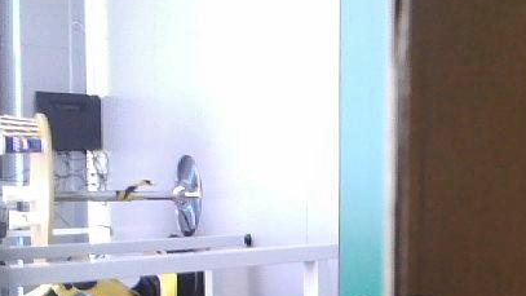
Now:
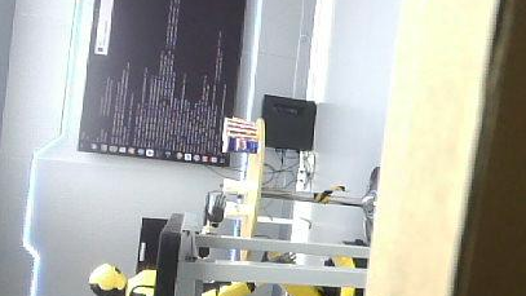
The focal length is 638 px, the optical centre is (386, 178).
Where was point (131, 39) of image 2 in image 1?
out of view
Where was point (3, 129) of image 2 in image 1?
out of view
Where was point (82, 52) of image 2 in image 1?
out of view
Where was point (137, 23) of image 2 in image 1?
out of view
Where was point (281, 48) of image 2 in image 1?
[48, 39]
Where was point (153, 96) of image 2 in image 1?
out of view
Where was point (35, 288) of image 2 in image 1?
out of view
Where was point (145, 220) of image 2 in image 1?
out of view
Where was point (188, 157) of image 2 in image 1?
out of view
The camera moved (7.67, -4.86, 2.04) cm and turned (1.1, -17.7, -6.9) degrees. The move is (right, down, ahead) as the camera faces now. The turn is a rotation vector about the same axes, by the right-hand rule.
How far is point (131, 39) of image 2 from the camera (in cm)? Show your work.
Same point in image 1: out of view, so can't triangulate
Estimated depth ≈ 464.5 cm
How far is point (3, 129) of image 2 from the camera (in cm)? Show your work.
Same point in image 1: out of view, so can't triangulate
Estimated depth ≈ 455.4 cm
